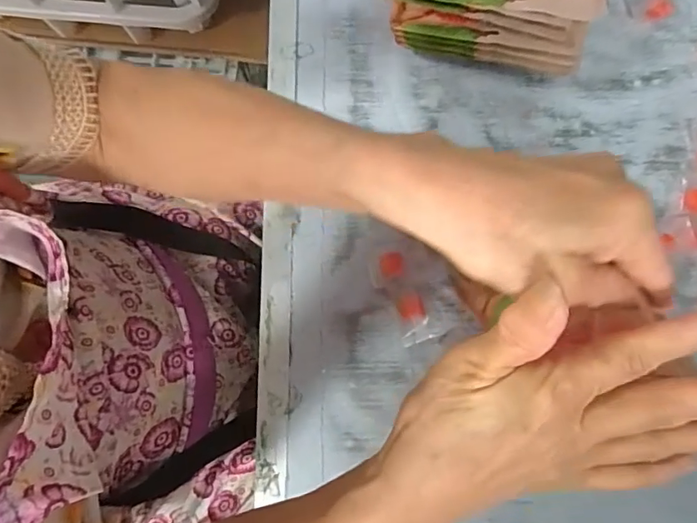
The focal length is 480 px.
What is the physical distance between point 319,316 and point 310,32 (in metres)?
0.259

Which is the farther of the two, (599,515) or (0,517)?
(599,515)

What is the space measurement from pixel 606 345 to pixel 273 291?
260 millimetres

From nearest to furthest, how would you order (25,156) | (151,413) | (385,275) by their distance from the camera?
1. (25,156)
2. (151,413)
3. (385,275)

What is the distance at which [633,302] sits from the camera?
0.224 meters

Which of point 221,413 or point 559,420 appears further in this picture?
point 221,413

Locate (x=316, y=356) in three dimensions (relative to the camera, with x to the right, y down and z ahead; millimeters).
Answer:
(-26, 78, 393)

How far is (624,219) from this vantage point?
0.588ft

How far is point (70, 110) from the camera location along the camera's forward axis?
243 mm

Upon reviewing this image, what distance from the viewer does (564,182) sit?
18.5cm

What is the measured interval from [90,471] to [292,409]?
0.511 ft

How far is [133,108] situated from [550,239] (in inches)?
8.41

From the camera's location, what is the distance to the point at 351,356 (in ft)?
1.285

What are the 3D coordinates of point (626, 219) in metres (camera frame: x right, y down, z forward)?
(0.106, -0.016, 0.180)

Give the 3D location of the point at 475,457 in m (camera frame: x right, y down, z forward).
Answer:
(0.055, 0.085, 0.206)

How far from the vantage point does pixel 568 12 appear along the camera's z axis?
1.273 ft

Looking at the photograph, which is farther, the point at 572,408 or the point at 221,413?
the point at 221,413

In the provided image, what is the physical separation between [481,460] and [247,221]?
372mm

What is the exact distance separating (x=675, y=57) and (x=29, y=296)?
54.2cm

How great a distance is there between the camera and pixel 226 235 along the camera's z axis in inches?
19.28

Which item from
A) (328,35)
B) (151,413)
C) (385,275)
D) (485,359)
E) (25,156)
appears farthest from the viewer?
(328,35)

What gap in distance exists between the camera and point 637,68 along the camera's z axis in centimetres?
42.9

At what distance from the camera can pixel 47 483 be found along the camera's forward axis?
0.233 meters
